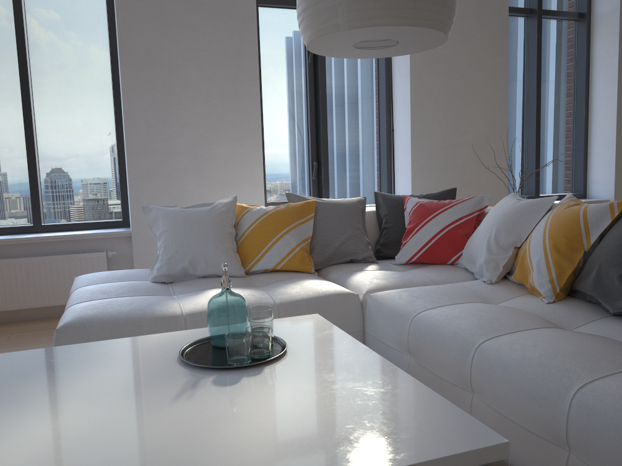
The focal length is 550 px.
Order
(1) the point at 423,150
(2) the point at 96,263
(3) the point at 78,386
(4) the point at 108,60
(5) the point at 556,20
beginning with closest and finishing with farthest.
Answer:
(3) the point at 78,386 < (2) the point at 96,263 < (4) the point at 108,60 < (1) the point at 423,150 < (5) the point at 556,20

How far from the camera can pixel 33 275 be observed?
150 inches

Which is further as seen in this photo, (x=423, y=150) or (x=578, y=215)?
(x=423, y=150)

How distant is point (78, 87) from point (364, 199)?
2.39 m

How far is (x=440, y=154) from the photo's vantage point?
4.77 meters

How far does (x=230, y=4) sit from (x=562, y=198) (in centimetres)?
384

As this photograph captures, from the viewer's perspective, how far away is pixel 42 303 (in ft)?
12.6

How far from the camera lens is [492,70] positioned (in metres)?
4.87

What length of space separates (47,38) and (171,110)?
1102 mm

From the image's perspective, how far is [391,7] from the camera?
1.81m

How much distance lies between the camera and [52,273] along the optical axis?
3.85 meters

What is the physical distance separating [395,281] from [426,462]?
68.4 inches

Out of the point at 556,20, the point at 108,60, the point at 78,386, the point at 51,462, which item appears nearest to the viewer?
the point at 51,462

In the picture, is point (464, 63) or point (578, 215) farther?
point (464, 63)

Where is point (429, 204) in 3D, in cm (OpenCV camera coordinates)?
(70, -17, 325)

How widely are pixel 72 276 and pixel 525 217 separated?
303 cm

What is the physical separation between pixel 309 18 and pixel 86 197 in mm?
2939

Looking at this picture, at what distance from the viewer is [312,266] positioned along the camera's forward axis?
3.05 meters

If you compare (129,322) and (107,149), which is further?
(107,149)

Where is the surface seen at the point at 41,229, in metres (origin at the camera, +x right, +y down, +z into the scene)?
(-2.00, -0.03, 4.07)

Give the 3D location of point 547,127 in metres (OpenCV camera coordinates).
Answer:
(2.45, -1.10, 5.71)

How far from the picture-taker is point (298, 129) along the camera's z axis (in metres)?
4.80

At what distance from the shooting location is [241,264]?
9.89 feet
